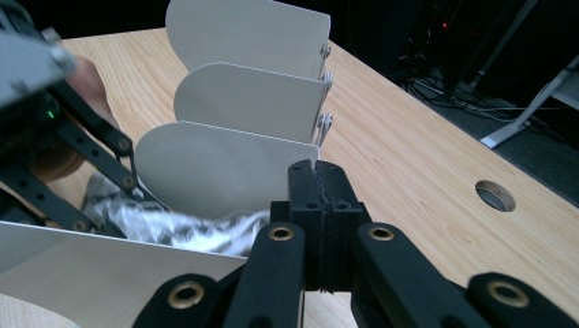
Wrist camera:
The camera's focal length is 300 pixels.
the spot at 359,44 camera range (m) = 1.583
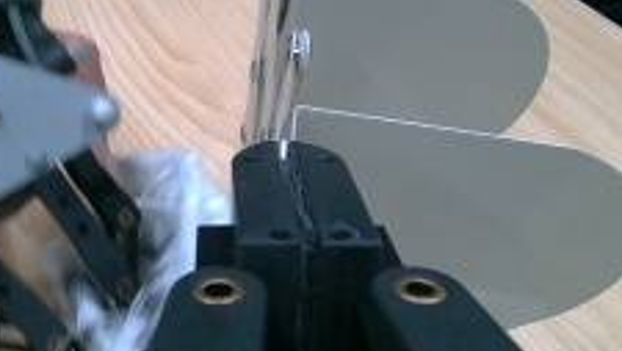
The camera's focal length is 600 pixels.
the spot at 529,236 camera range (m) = 0.153
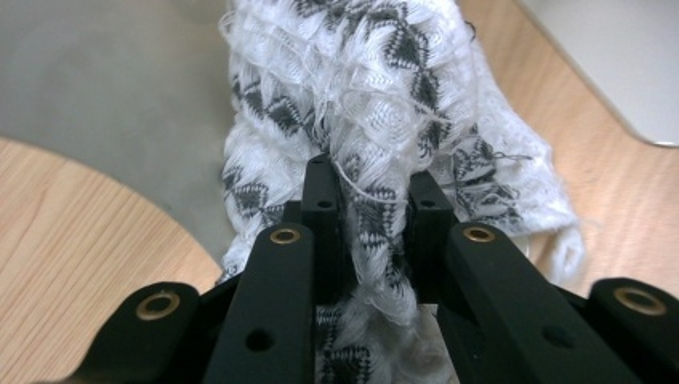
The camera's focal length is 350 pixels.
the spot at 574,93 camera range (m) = 0.113
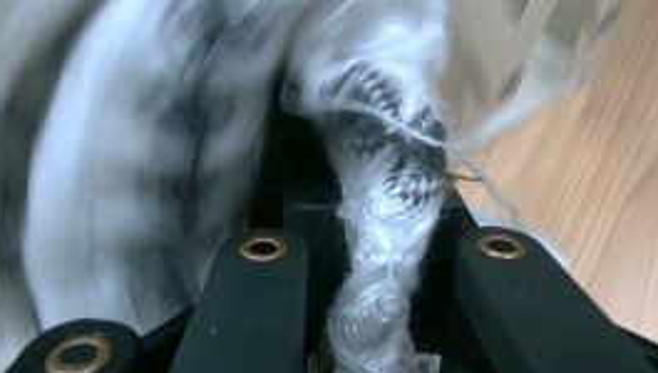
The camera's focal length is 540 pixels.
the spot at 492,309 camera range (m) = 0.066
